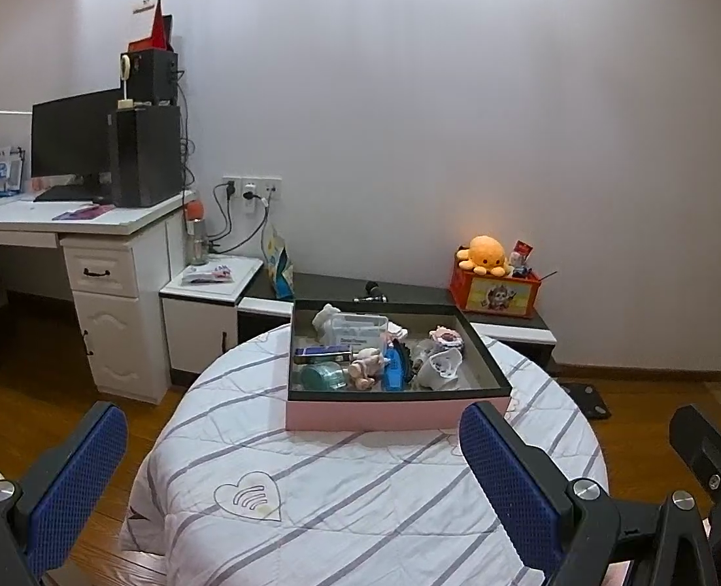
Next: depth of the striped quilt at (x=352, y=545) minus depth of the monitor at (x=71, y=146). -3.2 ft
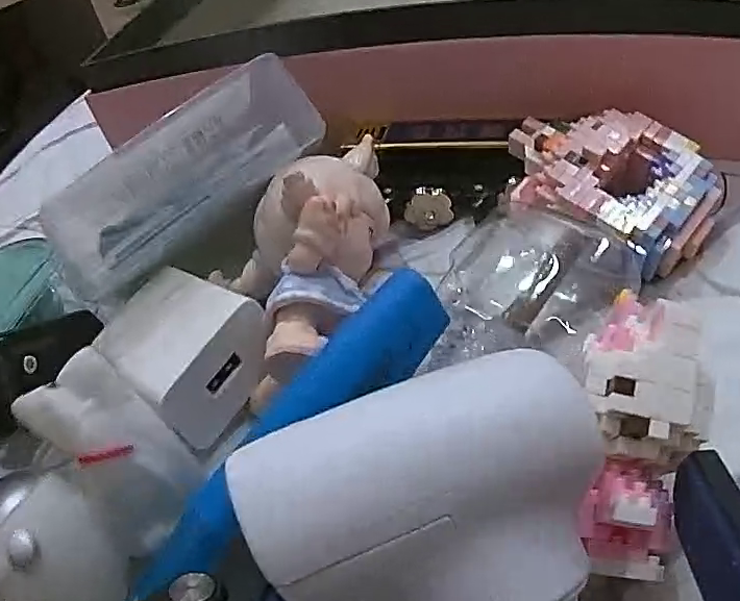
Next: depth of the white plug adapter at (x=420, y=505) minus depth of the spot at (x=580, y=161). -0.3 ft
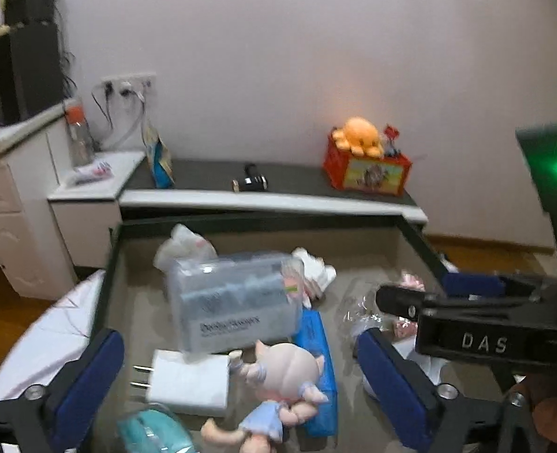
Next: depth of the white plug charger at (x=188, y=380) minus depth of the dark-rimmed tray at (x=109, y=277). -0.1 ft
